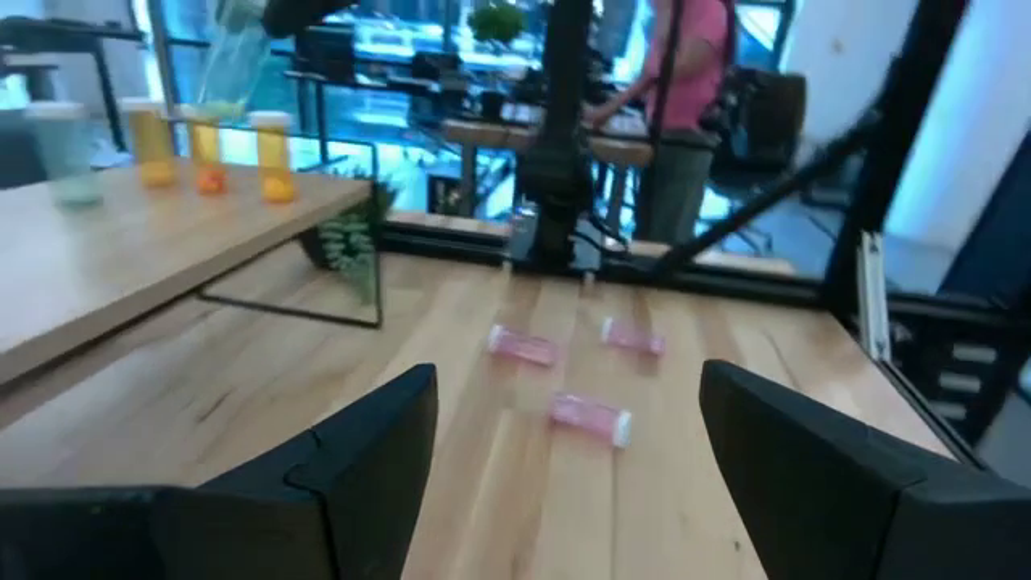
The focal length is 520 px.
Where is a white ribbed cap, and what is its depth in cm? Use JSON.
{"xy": [44, 110], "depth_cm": 30.6}
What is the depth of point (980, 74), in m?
3.268
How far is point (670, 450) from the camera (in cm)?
39.3
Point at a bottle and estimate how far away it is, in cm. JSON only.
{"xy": [269, 121], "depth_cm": 35.6}
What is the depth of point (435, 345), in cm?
50.2
